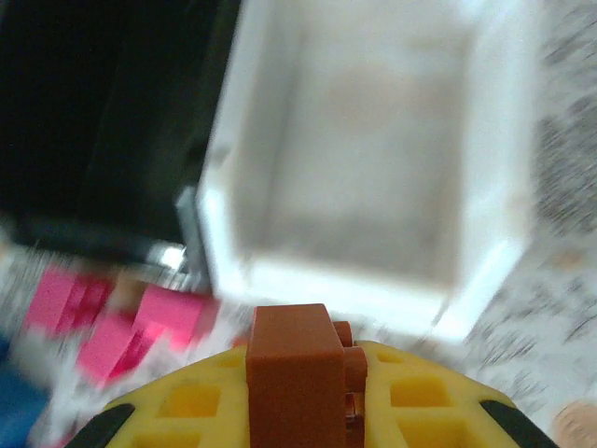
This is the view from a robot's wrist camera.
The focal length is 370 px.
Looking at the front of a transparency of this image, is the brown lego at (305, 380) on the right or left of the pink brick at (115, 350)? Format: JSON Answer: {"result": "right"}
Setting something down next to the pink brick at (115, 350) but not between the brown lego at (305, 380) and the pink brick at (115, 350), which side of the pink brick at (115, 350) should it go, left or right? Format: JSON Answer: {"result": "left"}
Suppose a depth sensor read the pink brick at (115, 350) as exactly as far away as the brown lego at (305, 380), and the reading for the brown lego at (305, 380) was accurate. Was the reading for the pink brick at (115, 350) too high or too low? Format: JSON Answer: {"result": "too low"}
